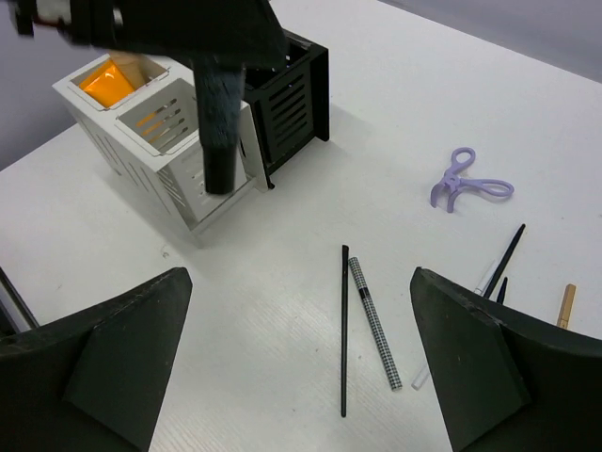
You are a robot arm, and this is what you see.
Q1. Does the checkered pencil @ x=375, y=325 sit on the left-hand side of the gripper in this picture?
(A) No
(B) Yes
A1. (A) No

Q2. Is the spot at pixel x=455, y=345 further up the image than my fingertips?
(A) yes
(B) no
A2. (B) no

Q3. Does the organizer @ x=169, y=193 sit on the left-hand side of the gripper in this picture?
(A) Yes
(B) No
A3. (A) Yes

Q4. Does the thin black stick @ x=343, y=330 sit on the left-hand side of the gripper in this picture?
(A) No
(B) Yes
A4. (A) No

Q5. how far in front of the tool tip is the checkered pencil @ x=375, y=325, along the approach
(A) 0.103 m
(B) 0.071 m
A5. (B) 0.071 m

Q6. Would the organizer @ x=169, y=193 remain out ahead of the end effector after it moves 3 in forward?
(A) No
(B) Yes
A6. (B) Yes

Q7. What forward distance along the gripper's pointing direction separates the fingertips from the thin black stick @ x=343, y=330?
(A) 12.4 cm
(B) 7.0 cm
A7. (B) 7.0 cm

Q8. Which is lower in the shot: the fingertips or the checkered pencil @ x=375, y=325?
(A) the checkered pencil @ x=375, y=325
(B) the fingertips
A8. (A) the checkered pencil @ x=375, y=325

